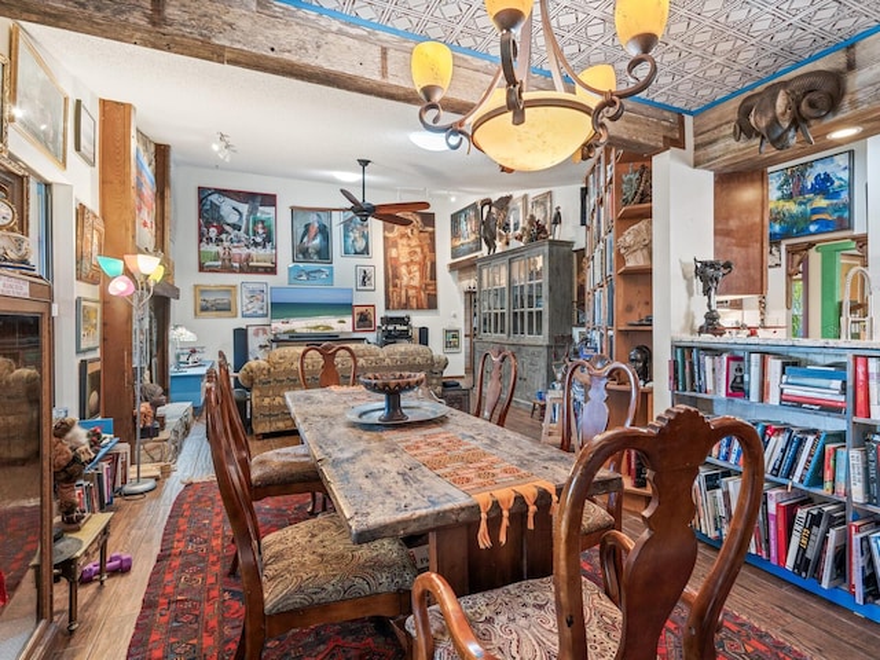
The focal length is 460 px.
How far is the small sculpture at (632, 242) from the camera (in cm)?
293.8
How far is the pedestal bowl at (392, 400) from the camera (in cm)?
198.2
